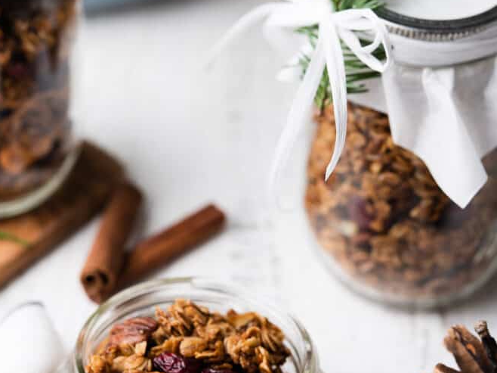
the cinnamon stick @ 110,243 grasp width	0.013 m.
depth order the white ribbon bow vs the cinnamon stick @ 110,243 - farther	The cinnamon stick.
